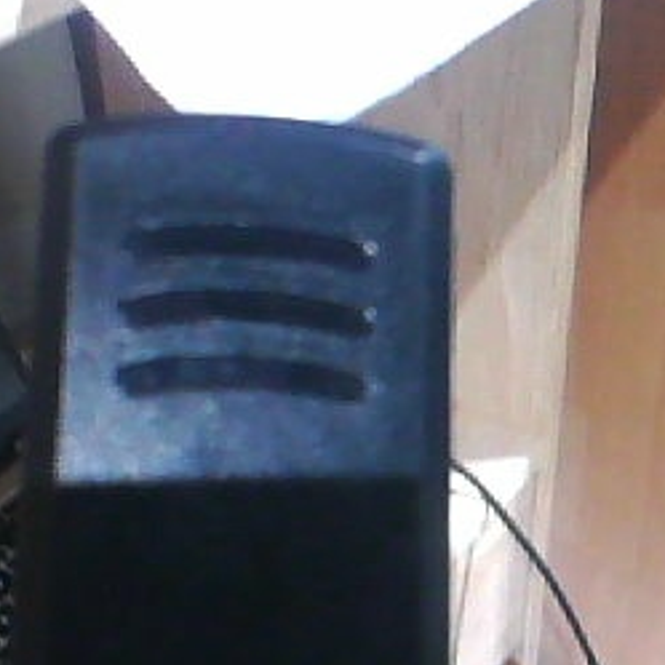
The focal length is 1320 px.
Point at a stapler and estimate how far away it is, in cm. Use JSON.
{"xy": [239, 372], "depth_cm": 9.6}
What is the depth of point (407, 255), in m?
0.10
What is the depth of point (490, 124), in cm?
61.2
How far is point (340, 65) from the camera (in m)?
0.33
